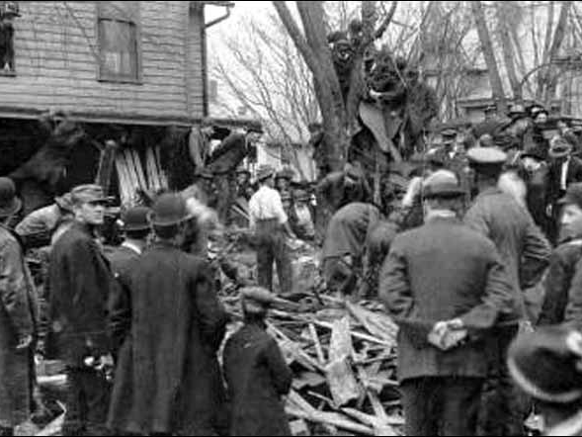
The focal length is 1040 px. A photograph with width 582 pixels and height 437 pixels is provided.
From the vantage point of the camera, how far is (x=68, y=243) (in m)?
8.42

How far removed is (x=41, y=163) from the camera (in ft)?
59.1

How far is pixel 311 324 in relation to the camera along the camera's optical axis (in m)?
10.7

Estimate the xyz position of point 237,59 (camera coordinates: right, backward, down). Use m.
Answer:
(-2.20, -42.74, -6.53)

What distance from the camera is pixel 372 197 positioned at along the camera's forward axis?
45.9 ft

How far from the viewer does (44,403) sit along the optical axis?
33.6 feet

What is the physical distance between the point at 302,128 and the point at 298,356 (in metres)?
36.6

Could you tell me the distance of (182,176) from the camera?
70.0 feet

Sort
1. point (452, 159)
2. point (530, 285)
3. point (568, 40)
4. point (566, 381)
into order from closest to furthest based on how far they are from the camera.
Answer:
point (566, 381), point (530, 285), point (452, 159), point (568, 40)

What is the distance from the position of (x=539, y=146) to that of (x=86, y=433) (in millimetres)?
6888

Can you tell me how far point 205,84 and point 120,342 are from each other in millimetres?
16342

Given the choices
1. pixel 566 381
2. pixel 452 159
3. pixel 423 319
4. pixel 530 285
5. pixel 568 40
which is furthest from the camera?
pixel 568 40

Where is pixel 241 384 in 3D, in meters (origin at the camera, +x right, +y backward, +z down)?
(-0.36, -7.52, 1.20)

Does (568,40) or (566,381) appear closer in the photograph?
(566,381)

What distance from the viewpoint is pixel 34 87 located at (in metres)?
20.3

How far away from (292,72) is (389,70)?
2448 cm

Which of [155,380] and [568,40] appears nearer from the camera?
[155,380]

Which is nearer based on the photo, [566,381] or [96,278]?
[566,381]

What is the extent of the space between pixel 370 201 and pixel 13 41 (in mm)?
9259

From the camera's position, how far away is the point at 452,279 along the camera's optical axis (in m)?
6.82

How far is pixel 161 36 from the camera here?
22.5m

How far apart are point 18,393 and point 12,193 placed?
170 cm

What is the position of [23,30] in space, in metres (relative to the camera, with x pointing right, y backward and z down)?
(-5.16, -20.08, -3.63)
